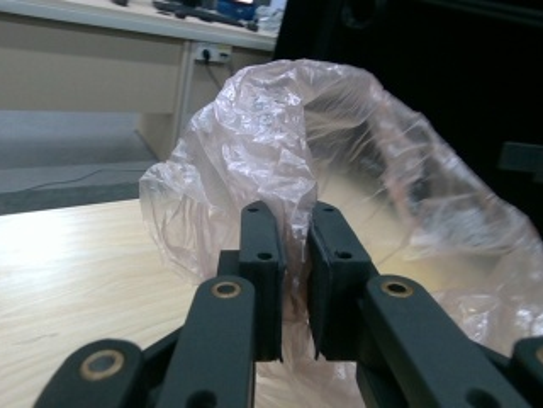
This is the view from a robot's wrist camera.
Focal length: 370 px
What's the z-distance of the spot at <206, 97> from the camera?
181 centimeters.

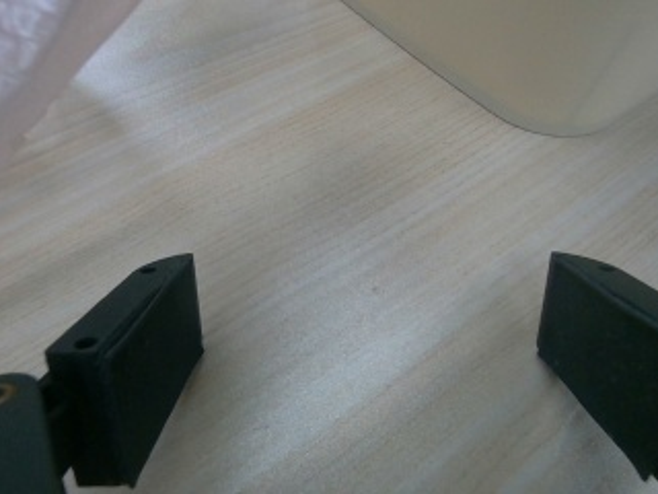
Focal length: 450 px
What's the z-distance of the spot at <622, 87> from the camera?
12 centimeters.

